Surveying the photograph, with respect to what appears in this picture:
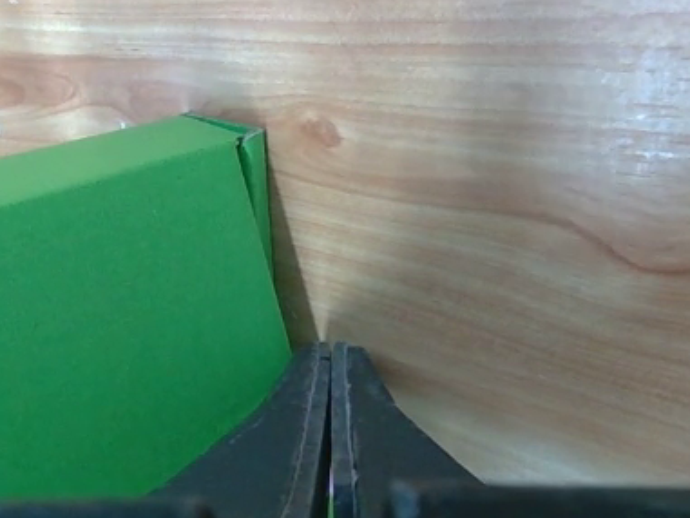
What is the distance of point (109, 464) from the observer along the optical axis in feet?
0.426

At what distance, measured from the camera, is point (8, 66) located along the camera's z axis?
0.685 feet

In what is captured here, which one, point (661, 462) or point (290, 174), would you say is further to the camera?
point (290, 174)

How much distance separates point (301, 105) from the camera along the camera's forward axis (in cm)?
13.9

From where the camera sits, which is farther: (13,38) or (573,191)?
(13,38)

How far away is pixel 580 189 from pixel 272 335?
0.227 ft

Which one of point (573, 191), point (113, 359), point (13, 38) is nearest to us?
point (573, 191)

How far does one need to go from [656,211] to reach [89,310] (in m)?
0.086

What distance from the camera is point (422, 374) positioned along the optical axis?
0.140m

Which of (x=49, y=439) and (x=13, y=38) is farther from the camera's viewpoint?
(x=13, y=38)

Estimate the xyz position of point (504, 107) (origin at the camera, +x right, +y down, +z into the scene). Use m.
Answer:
(0.023, -0.022, 0.112)

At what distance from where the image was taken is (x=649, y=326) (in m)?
0.107

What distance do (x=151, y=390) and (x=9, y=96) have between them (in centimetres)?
12.1

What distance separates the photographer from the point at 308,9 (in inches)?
5.14

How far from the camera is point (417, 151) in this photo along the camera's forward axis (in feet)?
0.409

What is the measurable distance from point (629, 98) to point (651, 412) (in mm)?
45

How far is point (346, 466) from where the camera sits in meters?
0.087

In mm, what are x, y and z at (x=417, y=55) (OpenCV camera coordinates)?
(11, -31, 119)

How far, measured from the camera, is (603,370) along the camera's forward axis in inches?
4.50

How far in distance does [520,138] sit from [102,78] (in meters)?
0.109

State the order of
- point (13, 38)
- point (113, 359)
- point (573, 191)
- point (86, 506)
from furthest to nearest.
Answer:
point (13, 38) → point (113, 359) → point (573, 191) → point (86, 506)

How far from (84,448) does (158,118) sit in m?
0.075

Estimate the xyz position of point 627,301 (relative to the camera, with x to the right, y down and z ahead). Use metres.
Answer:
(0.039, 0.006, 0.108)
